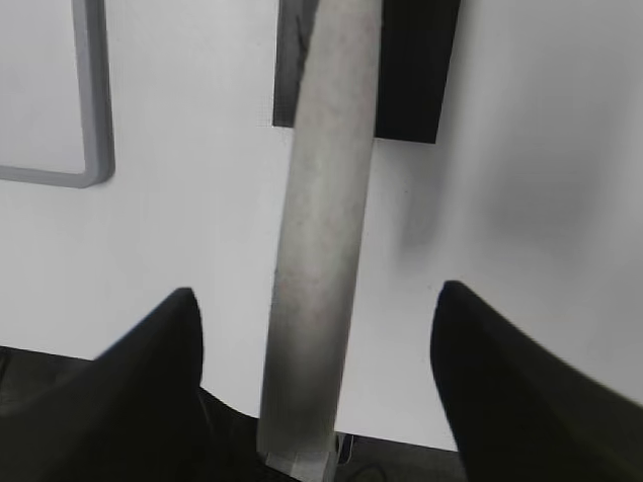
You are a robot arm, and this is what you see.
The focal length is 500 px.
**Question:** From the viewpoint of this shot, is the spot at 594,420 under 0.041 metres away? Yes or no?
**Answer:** no

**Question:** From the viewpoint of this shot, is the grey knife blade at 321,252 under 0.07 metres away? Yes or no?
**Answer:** no

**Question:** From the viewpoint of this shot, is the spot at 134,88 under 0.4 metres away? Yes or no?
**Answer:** yes

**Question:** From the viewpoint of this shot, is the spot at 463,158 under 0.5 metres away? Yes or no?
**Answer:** yes

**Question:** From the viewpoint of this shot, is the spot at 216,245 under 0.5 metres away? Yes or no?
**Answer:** yes

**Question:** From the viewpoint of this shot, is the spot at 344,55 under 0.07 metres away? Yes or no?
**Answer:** no

